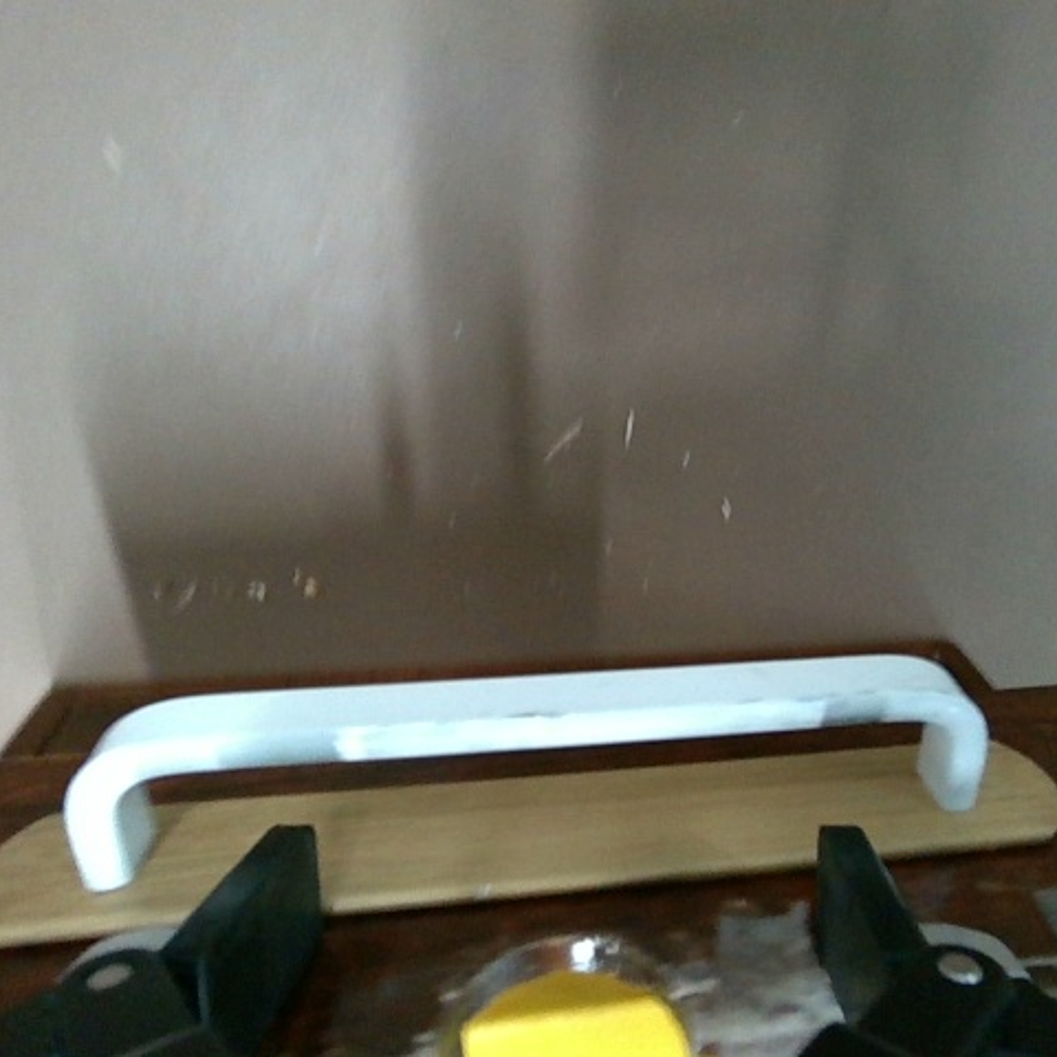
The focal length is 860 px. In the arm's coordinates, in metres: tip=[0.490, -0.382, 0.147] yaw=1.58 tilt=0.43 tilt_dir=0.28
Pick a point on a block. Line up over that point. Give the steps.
Block: at (567, 1025)
Going straight down, the gripper lands at: (567, 860)
Error right in the picture: about -0.003 m
Error up in the picture: about 0.009 m, after correcting for the viewing angle (in raw pixels, the point is below the landing spot)
Picture right, in the arm's axes = (cos(yaw), sin(yaw)) = (cos(1.58), sin(1.58)) = (-0.009, 1.000)
Picture up, in the arm's axes = (-sin(yaw), cos(yaw)) = (-1.000, -0.009)
Move = error right * picture right + error up * picture up = -0.003 * (-0.009, 1.000) + 0.009 * (-1.000, -0.009) = (-0.009, -0.003) m
New position = tip + move = (0.490, -0.382) + (-0.009, -0.003) = (0.481, -0.385) m
Distance to move = sqrt((-0.009)^2 + (-0.003)^2) = 0.009 m
Lined up before moving (within 0.02 m)? 0.009 < 0.02, so yes
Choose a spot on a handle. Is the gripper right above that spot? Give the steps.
Handle: at (529, 714)
Going straight down, the gripper lands at: (567, 860)
Error right in the picture: about -0.005 m
Error up in the picture: about 0.037 m
Picture right, in the arm's axes = (cos(yaw), sin(yaw)) = (cos(1.58), sin(1.58)) = (-0.009, 1.000)
Picture up, in the arm's axes = (-sin(yaw), cos(yaw)) = (-1.000, -0.009)
Move = error right * picture right + error up * picture up = -0.005 * (-0.009, 1.000) + 0.037 * (-1.000, -0.009) = (-0.037, -0.005) m
New position = tip + move = (0.490, -0.382) + (-0.037, -0.005) = (0.453, -0.387) m
Distance to move = sqrt((-0.037)^2 + (-0.005)^2) = 0.037 m
Lined up (within 0.02 m)? 0.037 >= 0.02, so no
